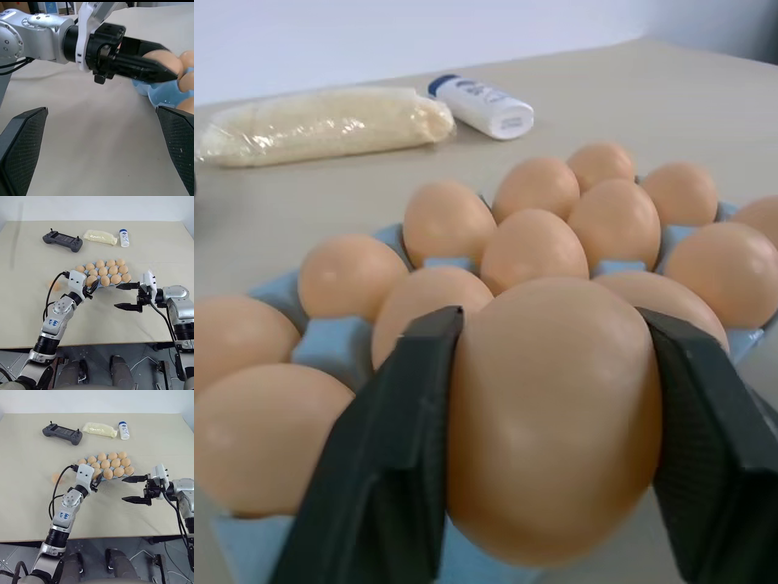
Going straight from the spot at pixel (230, 533) to the carton seen at (257, 536) covers 0.008 m.
Going straight from the spot at pixel (664, 240) to the spot at pixel (251, 391) covers 0.167 m.
Going straight from the spot at pixel (465, 353) to the spot at pixel (537, 501) covers 0.027 m.
Going straight from the spot at pixel (528, 514) to the spot at pixel (241, 486) covers 0.080 m.
From the lens, the spot at pixel (465, 353) is about 0.086 m away.
The carton seen at (257, 536) sits 0.110 m from the camera.
The camera sees the spot at pixel (230, 533) at a depth of 0.113 m.
The distance from the camera to the spot at pixel (241, 486) minus the distance to the spot at pixel (537, 501) comes out to 0.044 m.
